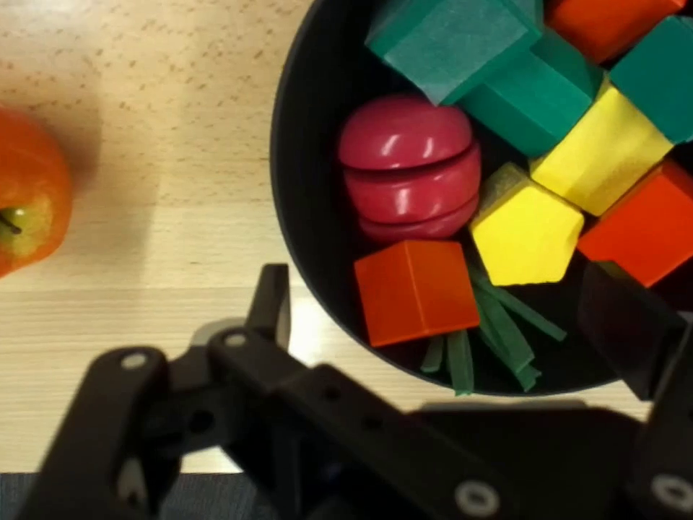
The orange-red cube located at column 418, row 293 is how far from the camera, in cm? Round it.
19 centimeters
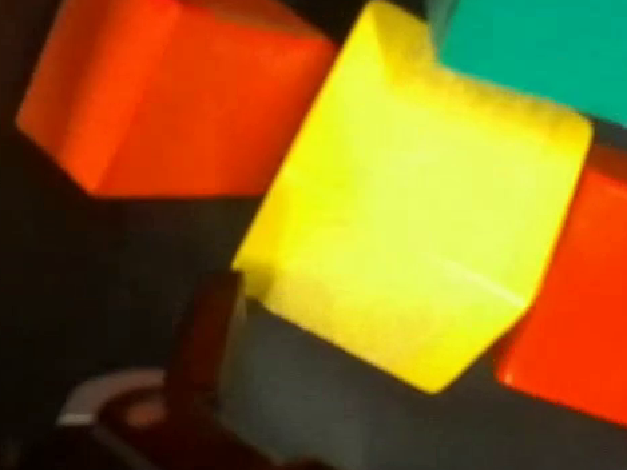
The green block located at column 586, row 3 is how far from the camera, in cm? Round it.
13 centimeters
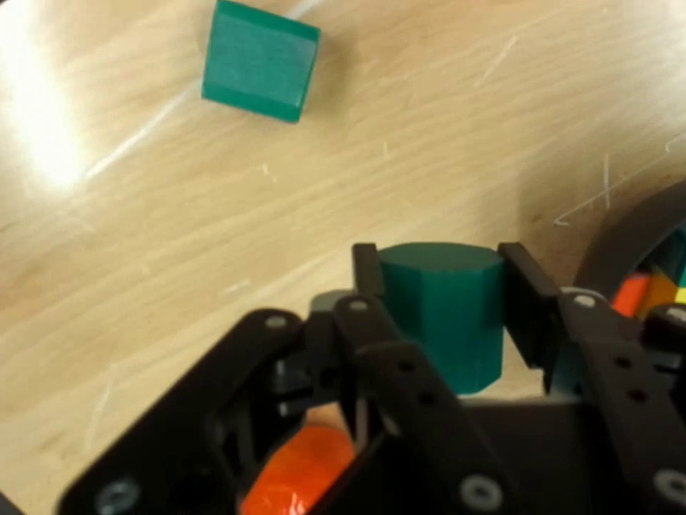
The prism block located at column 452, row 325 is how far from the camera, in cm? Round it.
15 centimeters
